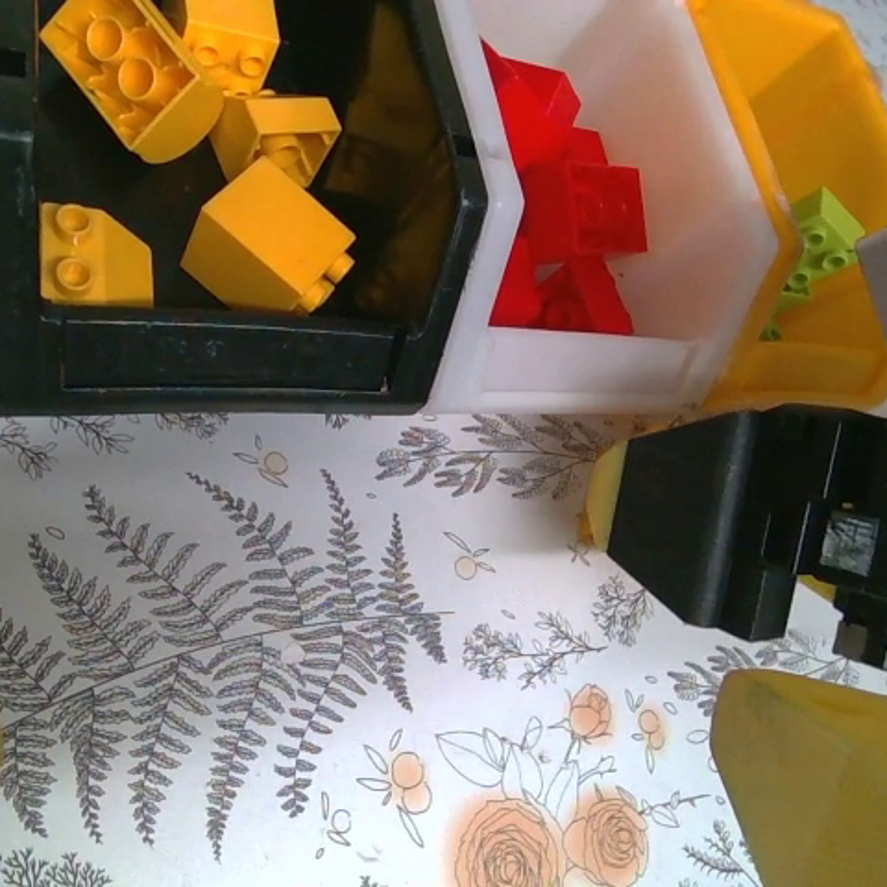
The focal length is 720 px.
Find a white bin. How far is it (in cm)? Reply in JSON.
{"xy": [632, 54], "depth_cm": 28.5}
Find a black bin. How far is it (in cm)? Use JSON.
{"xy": [401, 174], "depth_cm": 21.1}
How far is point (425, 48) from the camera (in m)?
0.202
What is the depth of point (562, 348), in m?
0.231
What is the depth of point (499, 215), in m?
0.192
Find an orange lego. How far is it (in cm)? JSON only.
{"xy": [122, 54], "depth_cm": 22.0}
